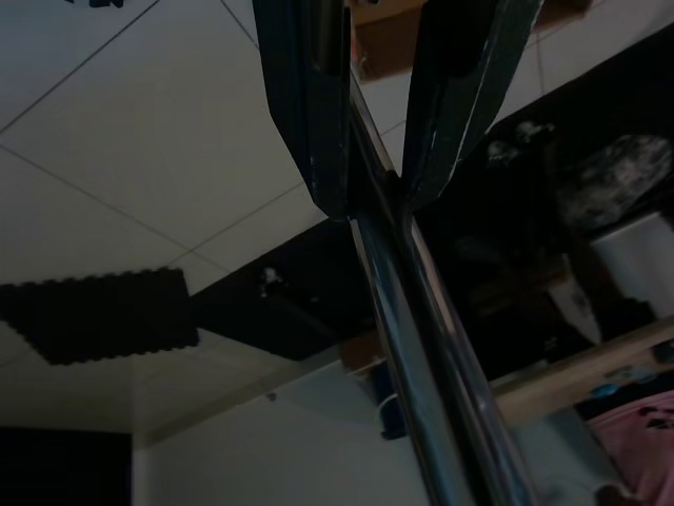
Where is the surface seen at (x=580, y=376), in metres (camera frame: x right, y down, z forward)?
(0.504, 0.239, 0.846)

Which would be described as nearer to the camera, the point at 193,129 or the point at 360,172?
the point at 360,172

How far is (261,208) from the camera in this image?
1.08 m

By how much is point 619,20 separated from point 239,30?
0.82m

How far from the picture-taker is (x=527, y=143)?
3.411 ft

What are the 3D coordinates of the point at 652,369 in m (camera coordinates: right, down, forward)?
(0.772, 0.265, 1.002)

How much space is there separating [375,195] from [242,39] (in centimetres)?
76.5

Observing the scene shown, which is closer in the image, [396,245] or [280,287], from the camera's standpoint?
[396,245]

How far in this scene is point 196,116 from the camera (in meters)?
0.83

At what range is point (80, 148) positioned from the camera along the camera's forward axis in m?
0.83

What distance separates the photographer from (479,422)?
3.17 inches

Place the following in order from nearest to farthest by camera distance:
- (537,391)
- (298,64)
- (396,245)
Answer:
(298,64), (396,245), (537,391)

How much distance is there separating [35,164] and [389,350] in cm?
98.4

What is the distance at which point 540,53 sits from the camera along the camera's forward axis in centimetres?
91.8

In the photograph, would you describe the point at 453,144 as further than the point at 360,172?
No

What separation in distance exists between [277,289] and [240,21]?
70.7cm

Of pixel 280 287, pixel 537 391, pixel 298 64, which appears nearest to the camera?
pixel 298 64

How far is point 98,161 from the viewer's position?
0.86 metres

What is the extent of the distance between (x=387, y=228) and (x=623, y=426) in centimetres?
132.0

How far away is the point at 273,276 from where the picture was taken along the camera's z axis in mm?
1259

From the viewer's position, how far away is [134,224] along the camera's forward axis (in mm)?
1010

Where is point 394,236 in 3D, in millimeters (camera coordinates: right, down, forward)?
(14, -5, 95)

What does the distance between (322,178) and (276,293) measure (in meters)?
1.15
